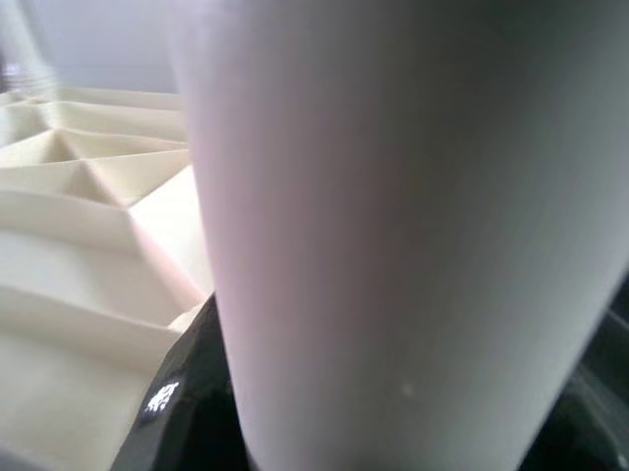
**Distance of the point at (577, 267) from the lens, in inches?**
I'd say 2 in.

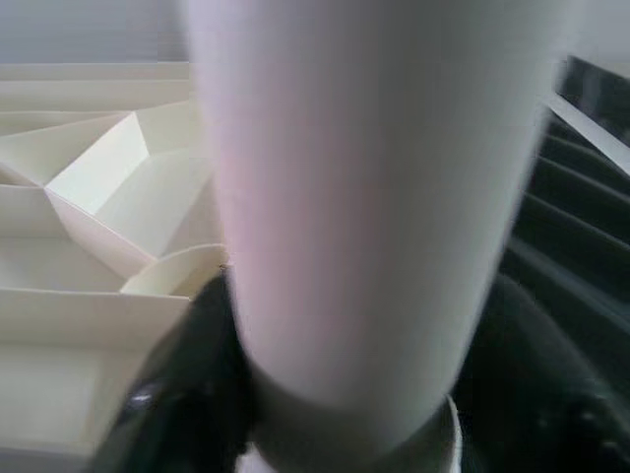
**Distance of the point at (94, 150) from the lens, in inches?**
I'd say 10 in.

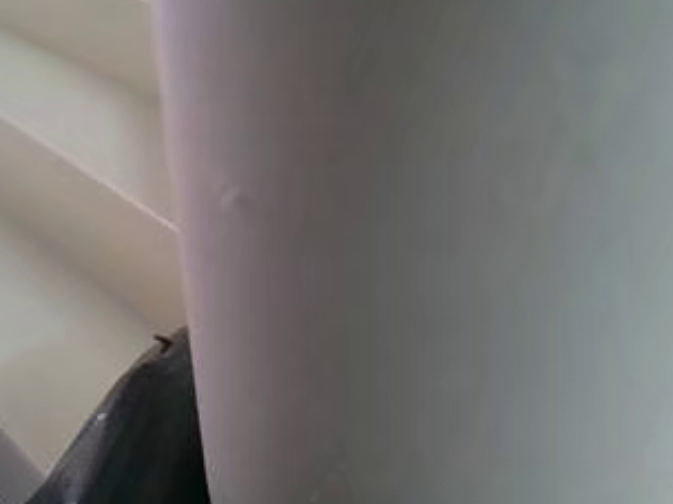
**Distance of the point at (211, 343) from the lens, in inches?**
I'd say 2 in.

